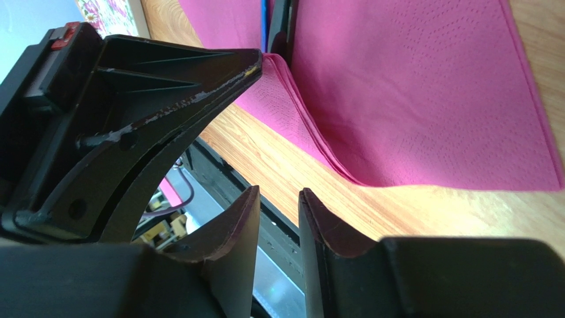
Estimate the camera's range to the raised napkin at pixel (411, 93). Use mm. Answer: 129 millimeters.
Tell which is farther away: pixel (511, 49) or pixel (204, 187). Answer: Pixel (204, 187).
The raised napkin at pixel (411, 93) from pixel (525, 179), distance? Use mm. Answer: 56 millimeters.
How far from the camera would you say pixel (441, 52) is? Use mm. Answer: 111 millimeters.
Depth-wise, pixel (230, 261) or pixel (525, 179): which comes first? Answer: Pixel (230, 261).
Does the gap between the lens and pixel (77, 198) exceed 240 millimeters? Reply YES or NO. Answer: NO.
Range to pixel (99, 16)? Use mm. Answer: 441 millimeters.
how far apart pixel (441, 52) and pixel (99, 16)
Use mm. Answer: 511 millimeters.
